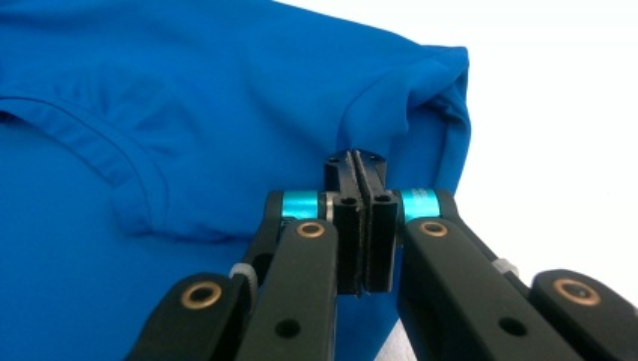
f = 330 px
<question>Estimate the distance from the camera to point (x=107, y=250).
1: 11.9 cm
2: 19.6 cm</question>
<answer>1</answer>
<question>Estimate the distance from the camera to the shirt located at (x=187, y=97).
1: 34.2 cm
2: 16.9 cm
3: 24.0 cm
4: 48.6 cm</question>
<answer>2</answer>
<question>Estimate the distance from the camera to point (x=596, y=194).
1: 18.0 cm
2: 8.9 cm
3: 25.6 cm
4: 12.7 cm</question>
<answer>4</answer>
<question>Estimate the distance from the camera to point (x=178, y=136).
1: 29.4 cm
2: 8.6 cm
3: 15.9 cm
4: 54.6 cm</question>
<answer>3</answer>
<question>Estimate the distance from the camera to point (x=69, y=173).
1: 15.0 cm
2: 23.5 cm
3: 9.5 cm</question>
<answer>1</answer>
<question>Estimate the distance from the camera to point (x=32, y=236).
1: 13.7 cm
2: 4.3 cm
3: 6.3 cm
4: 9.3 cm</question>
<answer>1</answer>
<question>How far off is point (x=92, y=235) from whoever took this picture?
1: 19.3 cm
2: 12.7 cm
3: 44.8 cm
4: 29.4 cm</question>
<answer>2</answer>
